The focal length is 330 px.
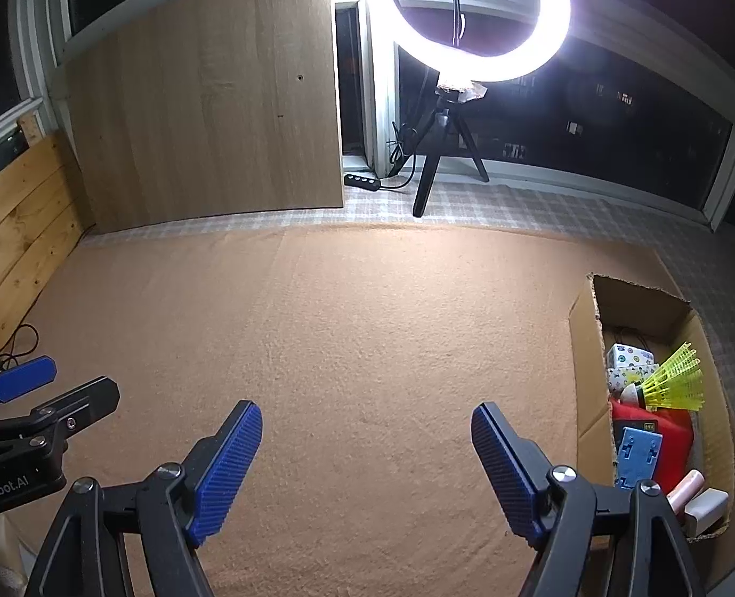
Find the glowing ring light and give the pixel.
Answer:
(480,8)

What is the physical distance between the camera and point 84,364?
0.964 feet

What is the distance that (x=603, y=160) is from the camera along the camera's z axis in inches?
18.52

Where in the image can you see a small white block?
(708,502)

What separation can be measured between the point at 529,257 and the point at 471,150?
0.216m

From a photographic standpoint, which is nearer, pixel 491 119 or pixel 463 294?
pixel 463 294

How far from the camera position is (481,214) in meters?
0.451

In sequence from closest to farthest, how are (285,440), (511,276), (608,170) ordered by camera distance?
(285,440) < (511,276) < (608,170)

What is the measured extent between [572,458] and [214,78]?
0.604 meters

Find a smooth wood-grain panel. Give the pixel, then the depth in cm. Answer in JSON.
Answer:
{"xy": [204, 109], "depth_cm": 38.1}

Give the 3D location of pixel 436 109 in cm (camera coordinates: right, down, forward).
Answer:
(9.5, -26.5, 40.0)

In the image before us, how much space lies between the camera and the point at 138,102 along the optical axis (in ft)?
1.177

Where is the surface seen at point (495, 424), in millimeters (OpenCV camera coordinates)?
(38, 37, 88)

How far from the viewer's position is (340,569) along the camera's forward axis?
168 mm

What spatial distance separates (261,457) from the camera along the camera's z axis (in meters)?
0.230

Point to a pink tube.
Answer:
(685, 486)

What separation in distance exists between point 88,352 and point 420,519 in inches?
16.67

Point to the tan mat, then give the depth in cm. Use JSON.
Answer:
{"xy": [363, 348], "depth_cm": 29.8}

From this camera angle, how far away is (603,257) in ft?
1.239

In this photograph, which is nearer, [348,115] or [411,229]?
[411,229]

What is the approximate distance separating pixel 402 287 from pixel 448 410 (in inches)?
5.74

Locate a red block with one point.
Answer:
[680, 429]

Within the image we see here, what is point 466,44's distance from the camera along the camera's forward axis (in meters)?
0.298
